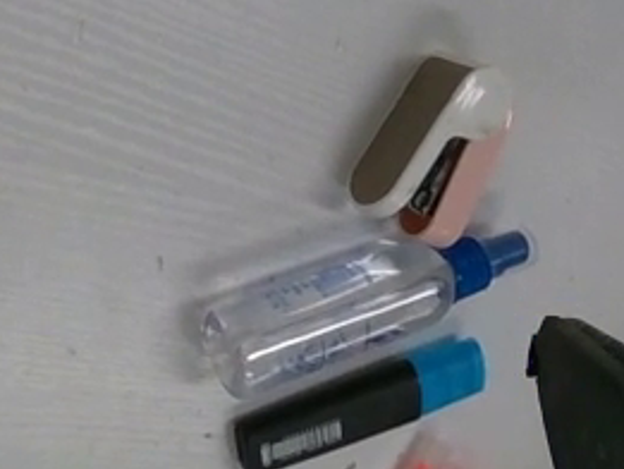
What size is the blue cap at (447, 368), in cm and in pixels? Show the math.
Actual span ~ 2.5 cm
Edge pixels: (438, 342), (458, 401)
Span in the image = sqrt((458 - 438)**2 + (401 - 342)**2) = 62 px
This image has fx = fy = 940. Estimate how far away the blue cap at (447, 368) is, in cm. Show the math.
Distance from the camera = focal length * actual span / span in the image = 940 * 2.5 / 62 = 37.9 cm
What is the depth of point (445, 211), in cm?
33.1
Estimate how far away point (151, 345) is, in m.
0.32
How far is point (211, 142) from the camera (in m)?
0.30
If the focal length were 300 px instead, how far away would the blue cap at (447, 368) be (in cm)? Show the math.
Distance from the camera = focal length * actual span / span in the image = 300 * 2.5 / 62 = 12.1 cm
